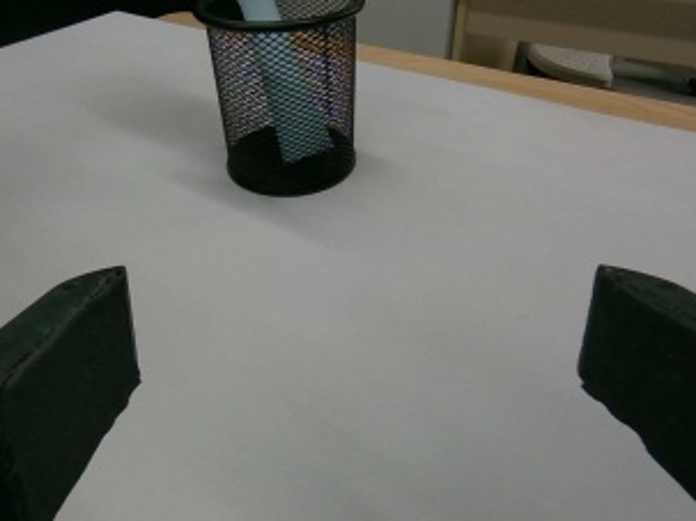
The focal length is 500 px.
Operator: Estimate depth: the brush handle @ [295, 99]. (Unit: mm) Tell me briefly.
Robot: I'd say 257 mm.
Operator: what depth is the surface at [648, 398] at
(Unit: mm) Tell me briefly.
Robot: Close to 83 mm.
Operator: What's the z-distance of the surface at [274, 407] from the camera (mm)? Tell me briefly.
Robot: The camera is 187 mm from the surface at [274, 407].
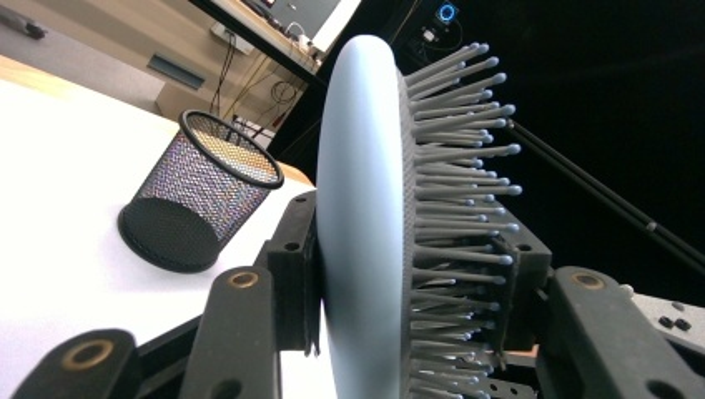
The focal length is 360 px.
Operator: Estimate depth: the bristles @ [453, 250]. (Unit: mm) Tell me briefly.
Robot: I'd say 88 mm.
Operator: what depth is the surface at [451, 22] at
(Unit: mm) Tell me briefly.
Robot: Close to 1436 mm.
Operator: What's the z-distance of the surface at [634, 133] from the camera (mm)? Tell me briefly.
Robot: The camera is 1040 mm from the surface at [634, 133].
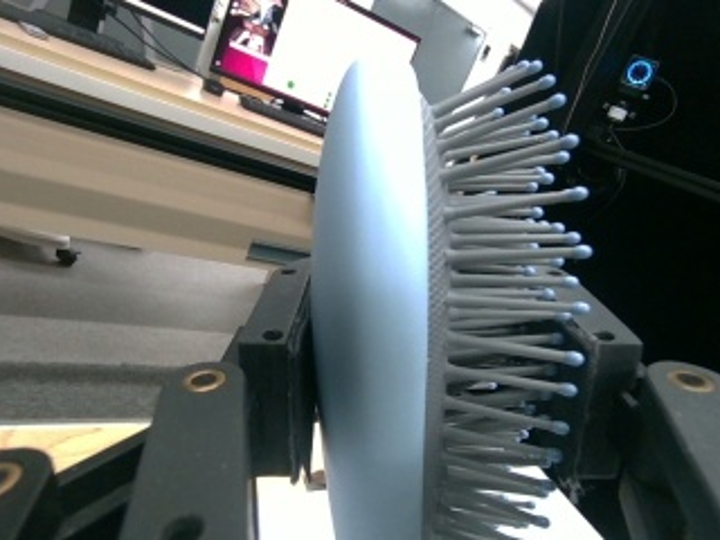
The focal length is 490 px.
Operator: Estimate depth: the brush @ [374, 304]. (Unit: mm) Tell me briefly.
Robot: I'd say 74 mm.
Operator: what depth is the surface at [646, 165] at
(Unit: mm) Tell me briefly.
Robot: Close to 1168 mm.
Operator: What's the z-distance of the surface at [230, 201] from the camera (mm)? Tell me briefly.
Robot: The camera is 1340 mm from the surface at [230, 201].
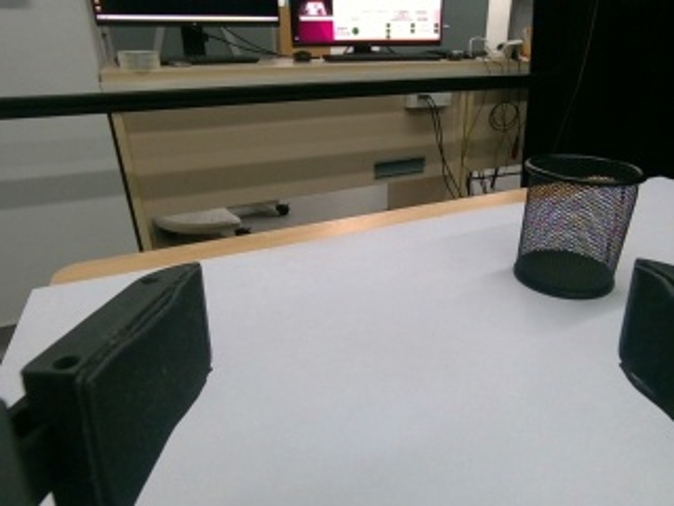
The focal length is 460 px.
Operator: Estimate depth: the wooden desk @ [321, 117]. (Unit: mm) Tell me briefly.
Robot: I'd say 1500 mm.
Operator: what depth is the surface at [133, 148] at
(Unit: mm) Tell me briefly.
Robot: Close to 1349 mm.
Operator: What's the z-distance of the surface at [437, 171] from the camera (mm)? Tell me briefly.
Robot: The camera is 1746 mm from the surface at [437, 171].
